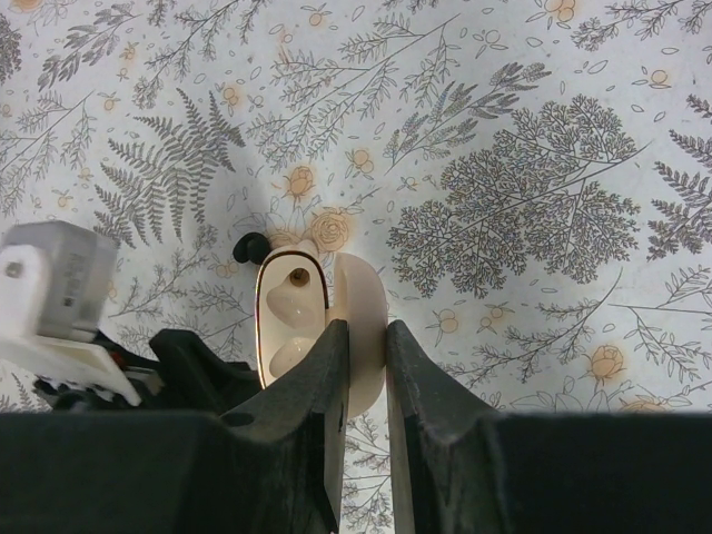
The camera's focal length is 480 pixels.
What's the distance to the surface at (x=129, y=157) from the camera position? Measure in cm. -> Approximately 37.1 cm.
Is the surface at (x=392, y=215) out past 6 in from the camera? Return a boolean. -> True
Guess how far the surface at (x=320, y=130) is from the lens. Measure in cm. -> Approximately 32.1 cm.
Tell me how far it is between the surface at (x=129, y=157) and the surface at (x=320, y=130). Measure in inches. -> Approximately 6.2 in.
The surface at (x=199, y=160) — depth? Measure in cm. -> Approximately 35.1 cm.
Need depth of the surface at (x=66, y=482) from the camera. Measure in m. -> Approximately 0.032 m.
